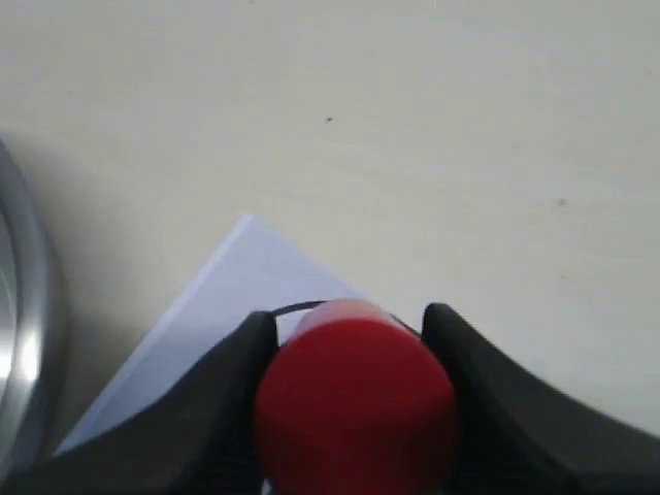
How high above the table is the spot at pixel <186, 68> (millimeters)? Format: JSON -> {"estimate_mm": 0}
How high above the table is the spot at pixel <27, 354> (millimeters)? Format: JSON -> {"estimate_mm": 44}
